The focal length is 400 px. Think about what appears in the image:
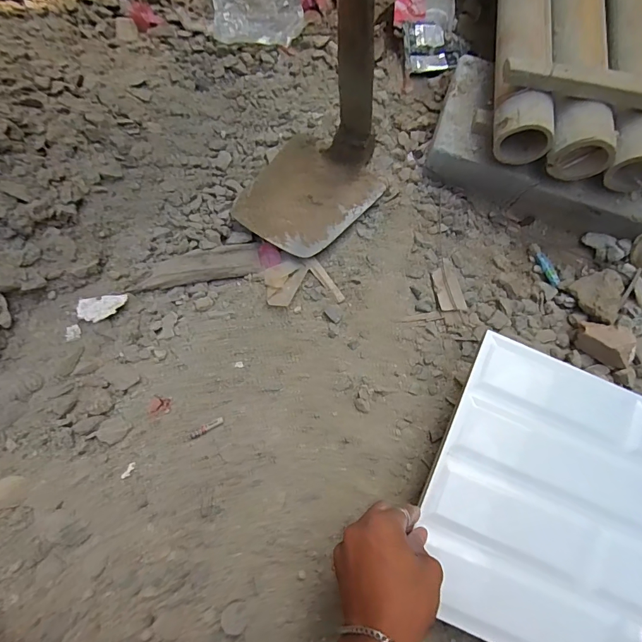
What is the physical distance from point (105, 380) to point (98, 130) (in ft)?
1.067

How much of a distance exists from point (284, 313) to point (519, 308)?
0.344 m

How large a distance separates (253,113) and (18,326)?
45.4 cm

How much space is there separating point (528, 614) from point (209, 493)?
1.146 feet

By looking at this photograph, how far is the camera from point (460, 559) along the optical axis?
0.389 meters

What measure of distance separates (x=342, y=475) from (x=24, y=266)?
1.357 feet

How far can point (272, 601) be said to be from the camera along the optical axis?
425 millimetres

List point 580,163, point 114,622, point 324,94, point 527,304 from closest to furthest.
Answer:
point 114,622
point 580,163
point 527,304
point 324,94

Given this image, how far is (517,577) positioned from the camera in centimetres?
37.9

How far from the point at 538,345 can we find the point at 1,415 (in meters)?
0.635

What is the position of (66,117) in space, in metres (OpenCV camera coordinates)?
(-0.311, -0.249, 0.546)

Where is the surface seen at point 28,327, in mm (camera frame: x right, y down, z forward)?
(-310, 9, 465)

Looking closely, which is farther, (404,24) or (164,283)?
(404,24)

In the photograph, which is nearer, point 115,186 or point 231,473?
point 231,473

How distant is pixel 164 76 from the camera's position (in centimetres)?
66.2

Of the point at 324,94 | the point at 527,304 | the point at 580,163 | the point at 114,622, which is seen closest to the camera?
the point at 114,622

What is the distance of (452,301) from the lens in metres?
0.559

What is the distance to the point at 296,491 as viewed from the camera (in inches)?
18.15

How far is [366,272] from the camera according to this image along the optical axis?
58.3cm

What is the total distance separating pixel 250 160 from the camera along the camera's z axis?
64.6cm

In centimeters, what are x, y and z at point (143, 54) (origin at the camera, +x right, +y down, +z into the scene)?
(-27.7, -42.0, 69.2)

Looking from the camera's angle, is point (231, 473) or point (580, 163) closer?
point (231, 473)

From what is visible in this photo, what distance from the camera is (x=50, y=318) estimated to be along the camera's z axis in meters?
0.479
